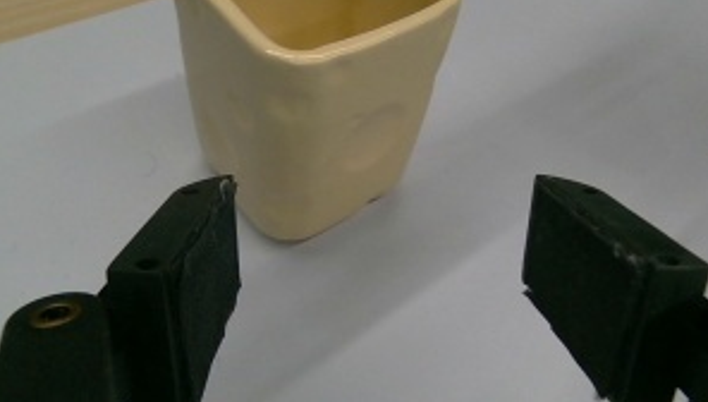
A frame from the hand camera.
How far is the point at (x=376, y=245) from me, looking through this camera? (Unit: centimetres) roughly 25 cm
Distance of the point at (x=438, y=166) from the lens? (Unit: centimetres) roughly 28 cm
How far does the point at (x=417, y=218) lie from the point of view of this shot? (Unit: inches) roughly 10 in
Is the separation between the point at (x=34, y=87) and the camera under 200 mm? no
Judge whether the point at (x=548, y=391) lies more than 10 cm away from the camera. yes
